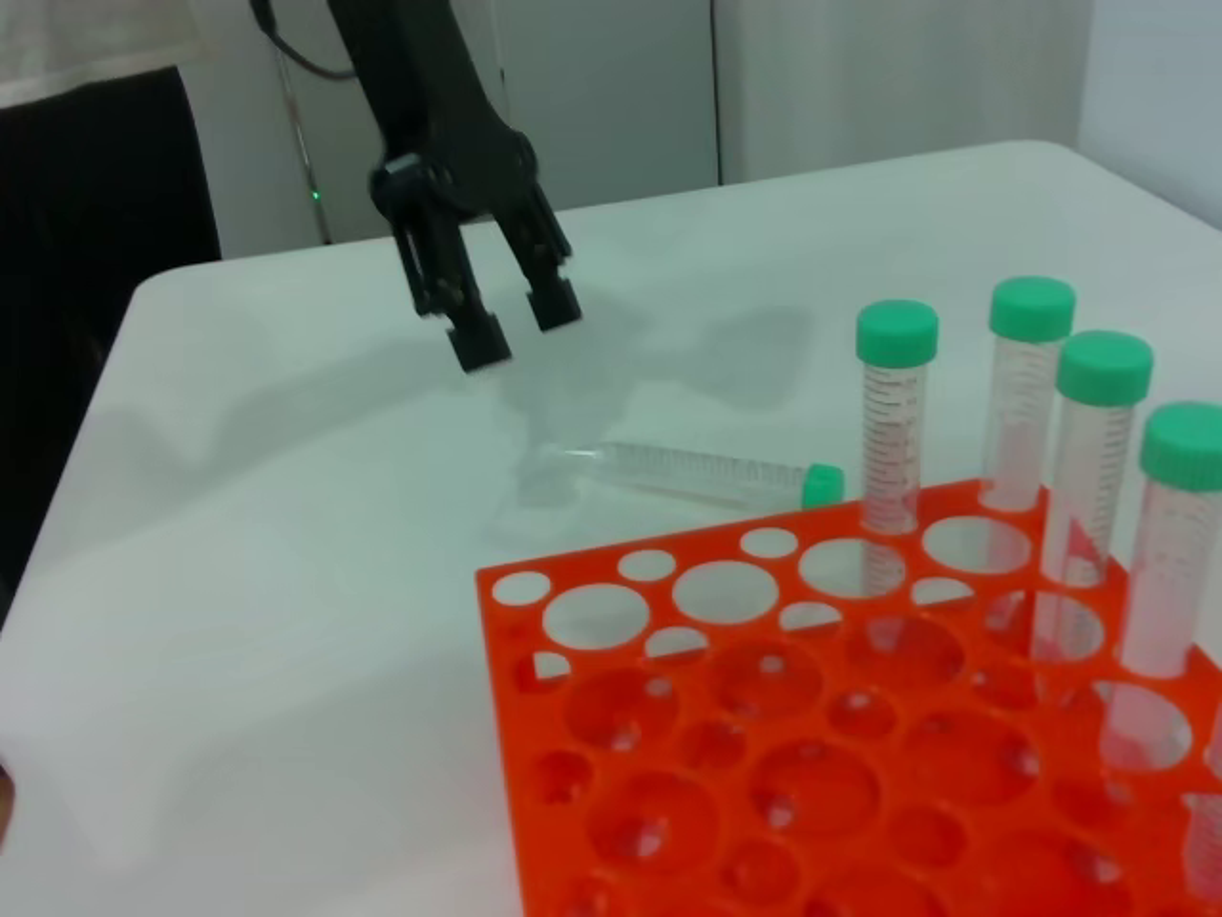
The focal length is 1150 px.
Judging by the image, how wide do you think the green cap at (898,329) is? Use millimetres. 20 mm
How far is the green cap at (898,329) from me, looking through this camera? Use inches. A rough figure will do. 12 in
